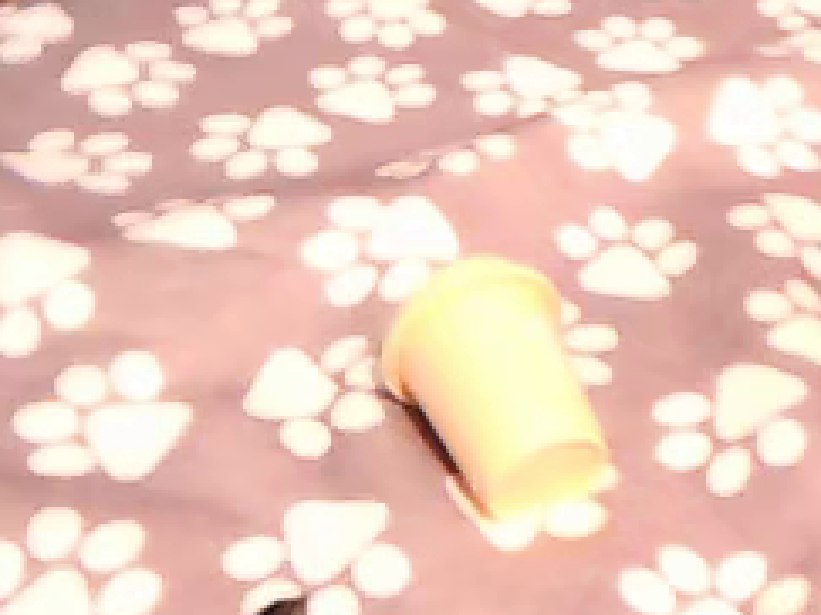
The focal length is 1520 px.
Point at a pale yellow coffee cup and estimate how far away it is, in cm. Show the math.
Position in the image: (471, 356)
Opposite edges: (449, 268), (527, 513)
Size in the image = √((527 - 449)² + (513 - 268)²) = 257 px
True size ≈ 4.7 cm
Distance from the camera = focal length × true size / size in the image = 1520 × 4.7 / 257 = 27.8 cm
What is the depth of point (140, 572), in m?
0.26
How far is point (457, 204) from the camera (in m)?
0.34
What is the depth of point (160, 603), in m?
0.26
